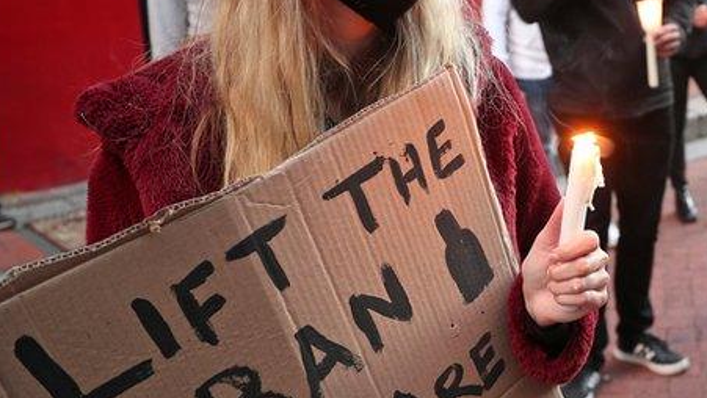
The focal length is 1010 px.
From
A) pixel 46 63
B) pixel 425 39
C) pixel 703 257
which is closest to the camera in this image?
pixel 425 39

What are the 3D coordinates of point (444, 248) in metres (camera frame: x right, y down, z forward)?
(0.12, 0.07, 1.34)

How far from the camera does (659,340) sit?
401cm

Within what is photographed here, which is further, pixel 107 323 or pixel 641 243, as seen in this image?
pixel 641 243

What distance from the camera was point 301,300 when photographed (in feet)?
3.99

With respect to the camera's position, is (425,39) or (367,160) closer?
(367,160)

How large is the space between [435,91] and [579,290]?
12.8 inches

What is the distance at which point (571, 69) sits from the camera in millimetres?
3608

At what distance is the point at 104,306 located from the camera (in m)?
1.13

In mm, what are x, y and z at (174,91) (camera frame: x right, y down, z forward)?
(-256, -156, 1509)

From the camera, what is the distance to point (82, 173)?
6478mm

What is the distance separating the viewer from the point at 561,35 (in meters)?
3.63

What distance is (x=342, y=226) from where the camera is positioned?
1.24 m

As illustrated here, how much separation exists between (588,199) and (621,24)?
2519 mm

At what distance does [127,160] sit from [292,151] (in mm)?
231

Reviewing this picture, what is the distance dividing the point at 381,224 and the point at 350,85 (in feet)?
1.23

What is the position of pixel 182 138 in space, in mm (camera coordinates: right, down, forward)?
(-240, -87, 1482)

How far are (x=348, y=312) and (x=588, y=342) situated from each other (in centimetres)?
38

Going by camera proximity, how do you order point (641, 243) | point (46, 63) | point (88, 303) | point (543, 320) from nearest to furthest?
point (88, 303) → point (543, 320) → point (641, 243) → point (46, 63)

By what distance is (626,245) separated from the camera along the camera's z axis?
148 inches

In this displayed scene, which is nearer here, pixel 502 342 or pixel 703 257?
pixel 502 342

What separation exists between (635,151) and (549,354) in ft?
7.86

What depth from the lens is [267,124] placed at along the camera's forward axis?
1.46 metres
